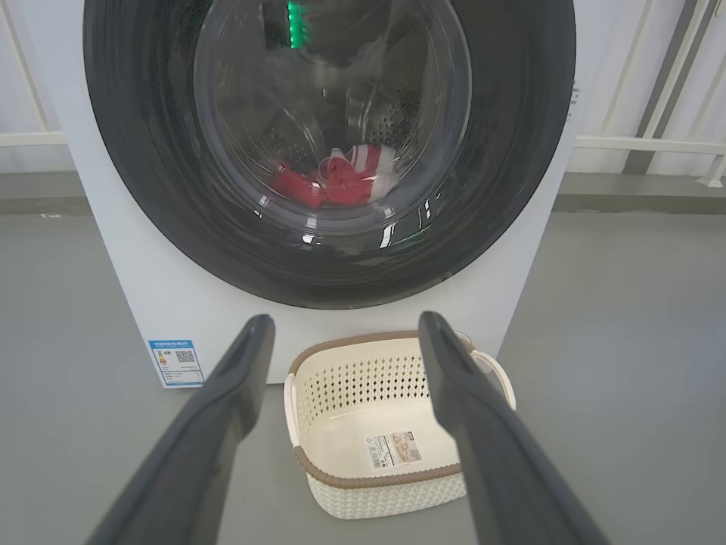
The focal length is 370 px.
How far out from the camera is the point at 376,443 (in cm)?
57.7

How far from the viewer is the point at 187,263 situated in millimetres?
482

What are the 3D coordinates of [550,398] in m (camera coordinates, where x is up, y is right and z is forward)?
(-0.221, 0.328, 0.663)

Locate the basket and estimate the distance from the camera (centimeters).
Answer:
[376, 485], 39.4 centimeters

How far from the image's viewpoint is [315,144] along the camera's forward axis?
500 mm

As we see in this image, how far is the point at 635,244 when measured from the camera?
1097 mm

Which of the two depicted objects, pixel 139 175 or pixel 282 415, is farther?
pixel 282 415

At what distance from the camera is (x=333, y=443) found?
0.580 meters

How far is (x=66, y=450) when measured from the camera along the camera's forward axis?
545 millimetres

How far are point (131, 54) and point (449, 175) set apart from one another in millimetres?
344

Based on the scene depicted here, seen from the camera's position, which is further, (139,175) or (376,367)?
(376,367)

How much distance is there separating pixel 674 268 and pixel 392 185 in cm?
92.5

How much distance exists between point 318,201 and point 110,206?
26.0 cm

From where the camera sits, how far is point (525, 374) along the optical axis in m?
0.705

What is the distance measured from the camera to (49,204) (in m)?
1.091

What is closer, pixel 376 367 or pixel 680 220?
pixel 376 367

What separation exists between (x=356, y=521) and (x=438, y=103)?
543 mm

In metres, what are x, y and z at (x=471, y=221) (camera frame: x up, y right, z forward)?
(0.059, 0.126, 0.435)
